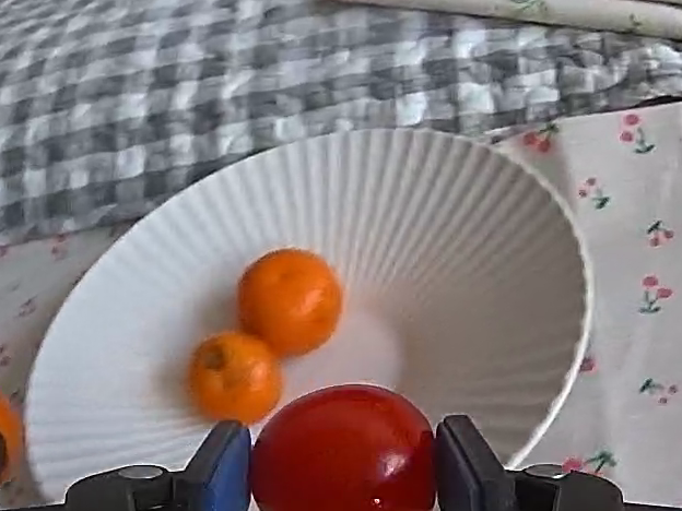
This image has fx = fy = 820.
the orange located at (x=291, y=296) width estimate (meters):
0.04
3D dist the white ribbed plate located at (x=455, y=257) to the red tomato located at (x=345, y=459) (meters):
0.20
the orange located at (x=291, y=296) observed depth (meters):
0.31
